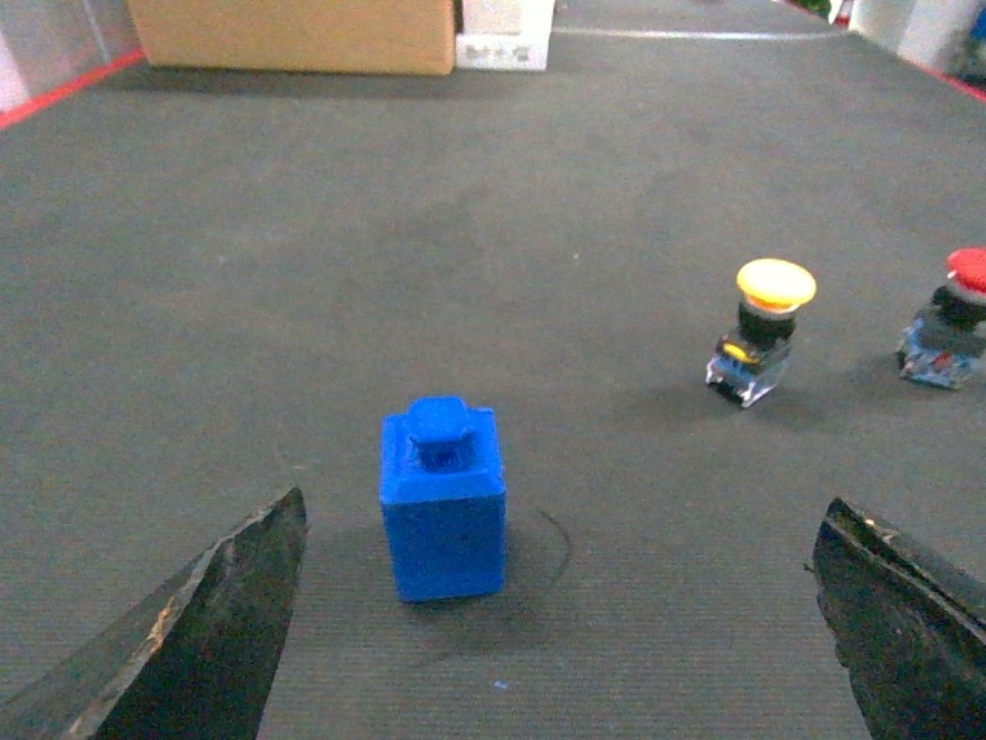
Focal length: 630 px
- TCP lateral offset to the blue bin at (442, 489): 3 cm to the left
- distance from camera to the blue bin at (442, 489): 23 cm
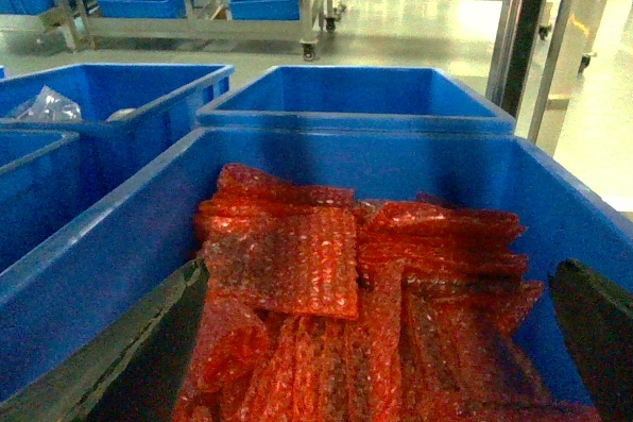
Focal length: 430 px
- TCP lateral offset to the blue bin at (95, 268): 16 cm to the left
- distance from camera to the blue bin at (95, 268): 26 cm
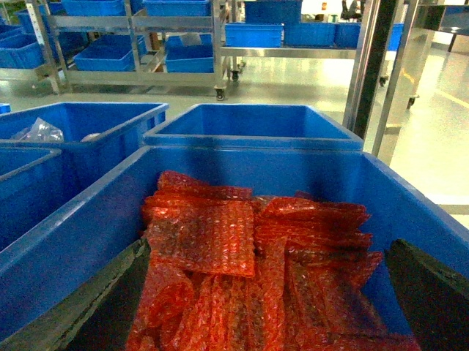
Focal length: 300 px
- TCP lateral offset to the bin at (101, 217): 15 cm to the left
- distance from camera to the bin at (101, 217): 30 cm
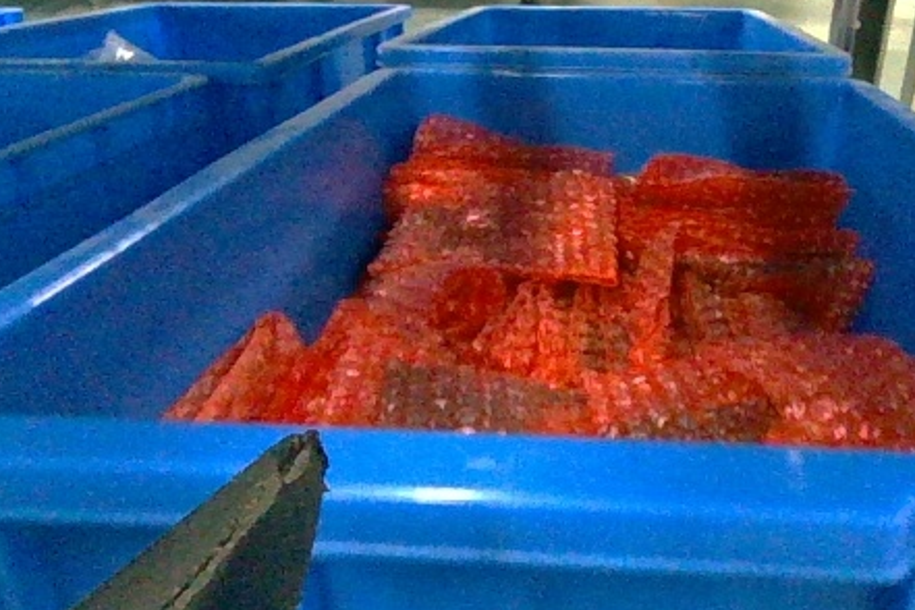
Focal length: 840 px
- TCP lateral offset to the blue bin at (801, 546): 3 cm to the right
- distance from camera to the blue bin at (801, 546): 16 cm
